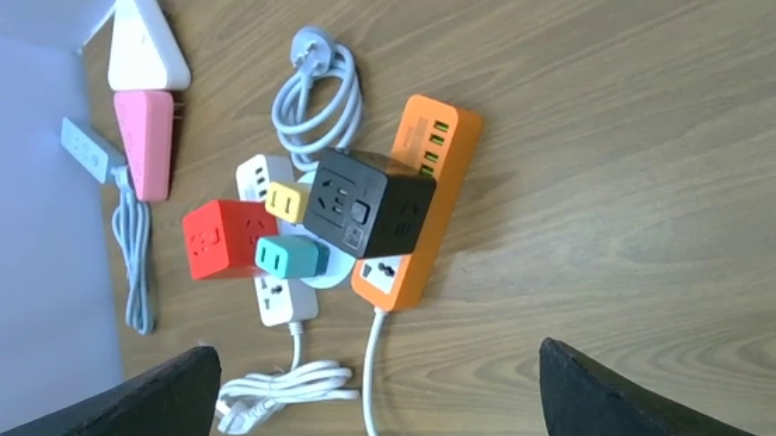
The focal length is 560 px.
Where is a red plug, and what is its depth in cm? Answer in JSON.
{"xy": [221, 230], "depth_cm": 46.1}
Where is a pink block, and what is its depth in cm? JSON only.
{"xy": [143, 111], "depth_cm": 61.4}
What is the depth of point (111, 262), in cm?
83.6
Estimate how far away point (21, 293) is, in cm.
77.1
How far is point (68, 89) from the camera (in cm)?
84.8
